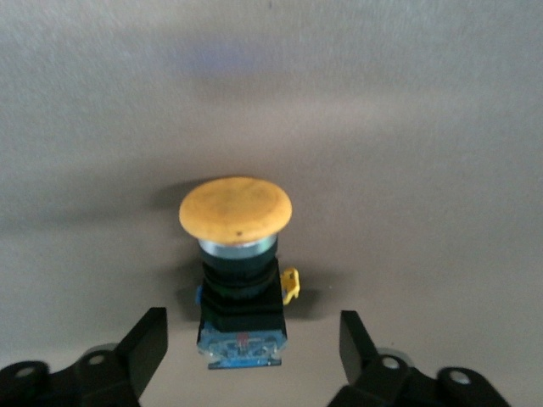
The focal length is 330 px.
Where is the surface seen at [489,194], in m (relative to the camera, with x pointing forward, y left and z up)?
(0.140, -0.093, 0.005)

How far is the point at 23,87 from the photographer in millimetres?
108

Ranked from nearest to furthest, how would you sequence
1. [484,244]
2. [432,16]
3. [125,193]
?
[432,16], [125,193], [484,244]

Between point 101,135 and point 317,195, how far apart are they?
0.085 metres

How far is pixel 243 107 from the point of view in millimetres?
116

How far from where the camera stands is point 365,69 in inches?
4.46

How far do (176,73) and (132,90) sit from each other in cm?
1.6

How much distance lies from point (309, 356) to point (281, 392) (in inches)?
1.35

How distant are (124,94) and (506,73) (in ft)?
0.442

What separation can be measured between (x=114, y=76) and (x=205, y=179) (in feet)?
0.152

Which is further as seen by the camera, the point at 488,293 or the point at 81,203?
the point at 488,293

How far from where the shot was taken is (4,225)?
0.132m

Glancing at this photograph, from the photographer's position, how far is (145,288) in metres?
0.152

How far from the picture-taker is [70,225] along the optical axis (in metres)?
0.134

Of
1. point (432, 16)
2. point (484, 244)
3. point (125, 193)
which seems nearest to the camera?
point (432, 16)

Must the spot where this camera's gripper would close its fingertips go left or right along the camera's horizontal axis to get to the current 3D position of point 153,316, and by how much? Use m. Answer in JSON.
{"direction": "left", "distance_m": 0.042}

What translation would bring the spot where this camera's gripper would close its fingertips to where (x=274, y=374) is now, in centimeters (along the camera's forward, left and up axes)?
(2.3, -1.1, -3.3)

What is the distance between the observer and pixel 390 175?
0.436ft

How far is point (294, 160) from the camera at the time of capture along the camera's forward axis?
12.7 cm

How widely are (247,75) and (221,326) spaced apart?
0.303 feet

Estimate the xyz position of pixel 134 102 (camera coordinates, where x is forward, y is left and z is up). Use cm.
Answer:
(11.3, 4.8, 3.6)

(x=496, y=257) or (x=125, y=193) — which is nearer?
(x=125, y=193)

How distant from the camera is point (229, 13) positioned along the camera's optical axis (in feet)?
0.337

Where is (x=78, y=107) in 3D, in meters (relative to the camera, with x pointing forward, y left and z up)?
(0.113, 0.068, 0.035)

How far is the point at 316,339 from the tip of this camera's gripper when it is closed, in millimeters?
36

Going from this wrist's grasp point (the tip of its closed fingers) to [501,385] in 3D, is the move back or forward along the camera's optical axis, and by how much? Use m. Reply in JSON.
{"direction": "forward", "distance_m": 0.043}

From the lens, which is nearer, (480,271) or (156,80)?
(156,80)
